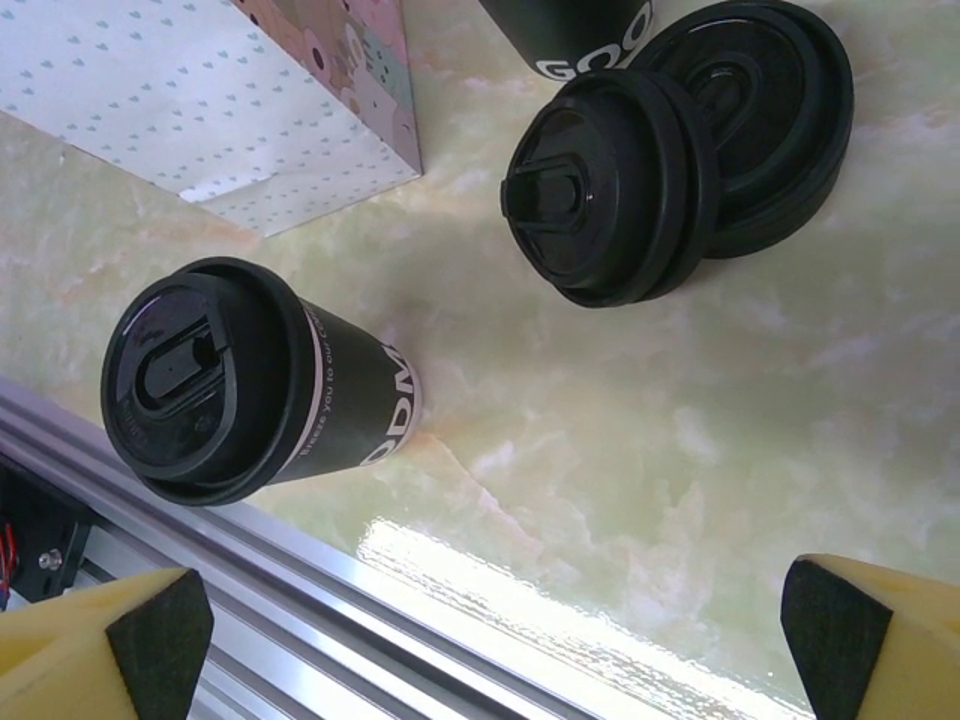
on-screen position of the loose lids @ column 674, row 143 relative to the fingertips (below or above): above
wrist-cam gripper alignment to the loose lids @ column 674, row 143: right: 6.0 cm / up: 5.7 cm
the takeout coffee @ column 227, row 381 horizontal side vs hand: left
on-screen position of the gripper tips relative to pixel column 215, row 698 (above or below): above
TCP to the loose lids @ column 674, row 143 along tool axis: 13.3 cm
